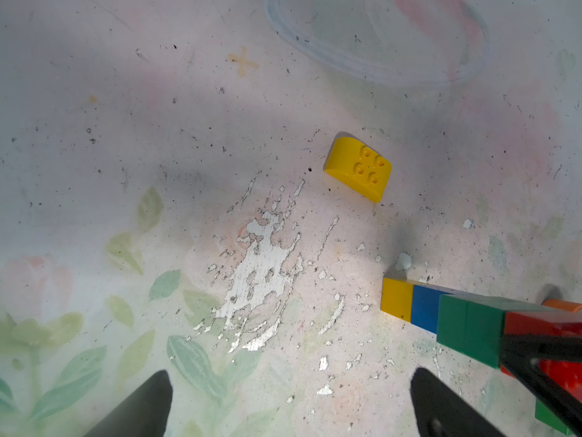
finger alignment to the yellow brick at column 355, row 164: 6 cm right, 4 cm up
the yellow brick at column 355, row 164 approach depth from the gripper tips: 15 cm
